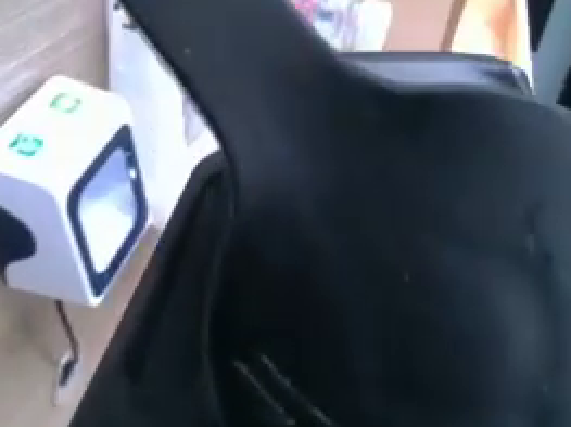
Prompt: Give me the direct distance from the surface at x=44, y=417 to the surface at x=20, y=133. (in centimeters) Format: JSON
Response: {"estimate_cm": 31.9}

Prompt: Say how far the surface at x=137, y=85 is from the surface at x=105, y=126. (in centimeters) Format: JSON
Response: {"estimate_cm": 7.7}

Prompt: Depth ordering question: the surface at x=53, y=317 in front of the surface at x=137, y=85 relative to the camera? Format: JSON
Response: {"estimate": false}

Prompt: Which one is less deep in the scene, the surface at x=44, y=417 or the surface at x=105, y=126? Format: JSON
Response: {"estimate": "surface at x=105, y=126"}

Prompt: need distance the surface at x=341, y=20 to the surface at x=46, y=360
(in centimeters) Format: JSON
Response: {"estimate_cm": 37.3}

Prompt: What's the distance to the surface at x=46, y=360 from the camera position? (in centimeters) Format: JSON
Response: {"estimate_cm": 60.6}

Prompt: Where along the depth axis is the surface at x=341, y=20, counting from the camera? (in centimeters) Format: JSON
Response: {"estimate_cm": 52.8}

Prompt: what depth is the surface at x=20, y=133 at
(in centimeters) Format: JSON
Response: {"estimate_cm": 42.4}

